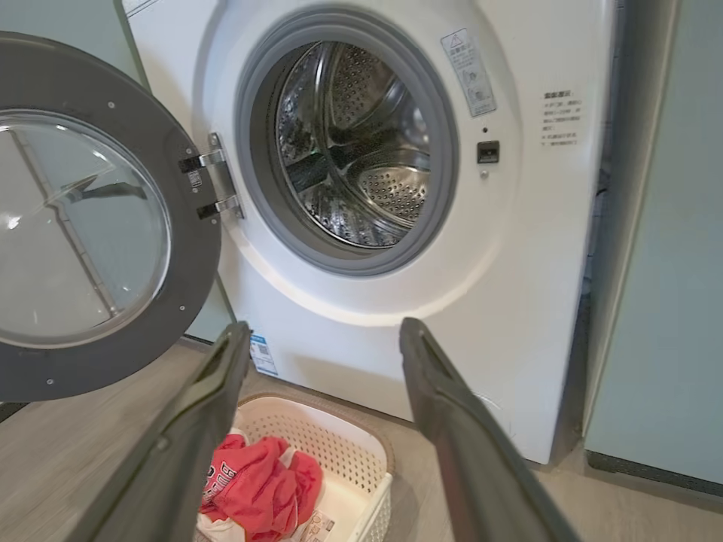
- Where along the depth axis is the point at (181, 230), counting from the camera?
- about 21.2 inches
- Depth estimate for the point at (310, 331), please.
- about 26.5 inches
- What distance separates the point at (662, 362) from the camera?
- about 16.6 inches
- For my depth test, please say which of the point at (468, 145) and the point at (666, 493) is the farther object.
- the point at (666, 493)
